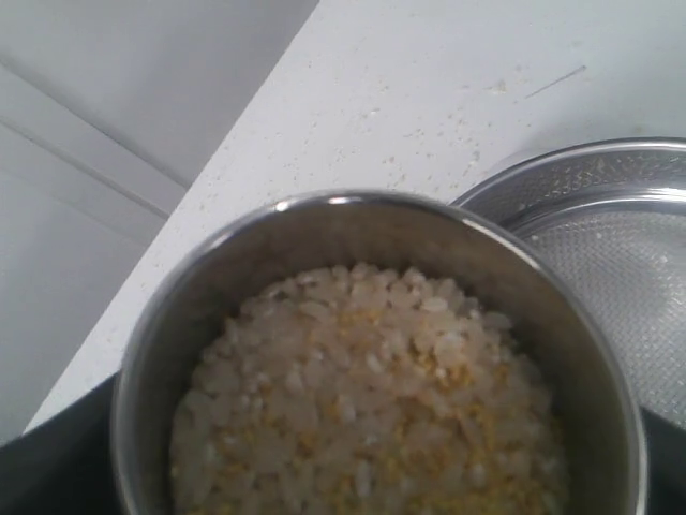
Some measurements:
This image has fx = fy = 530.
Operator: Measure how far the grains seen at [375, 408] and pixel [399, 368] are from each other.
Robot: 0.8 centimetres
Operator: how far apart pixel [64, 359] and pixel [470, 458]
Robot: 99.6 centimetres
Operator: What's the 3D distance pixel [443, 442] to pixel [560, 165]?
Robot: 20.0 centimetres
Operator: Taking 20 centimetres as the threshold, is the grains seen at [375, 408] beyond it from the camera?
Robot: No
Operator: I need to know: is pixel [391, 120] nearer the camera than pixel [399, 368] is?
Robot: No
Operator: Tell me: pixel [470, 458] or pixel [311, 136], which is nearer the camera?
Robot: Pixel [470, 458]
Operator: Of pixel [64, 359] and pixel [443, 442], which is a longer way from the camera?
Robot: Pixel [64, 359]
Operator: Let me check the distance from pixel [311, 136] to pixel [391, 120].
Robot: 7.3 centimetres
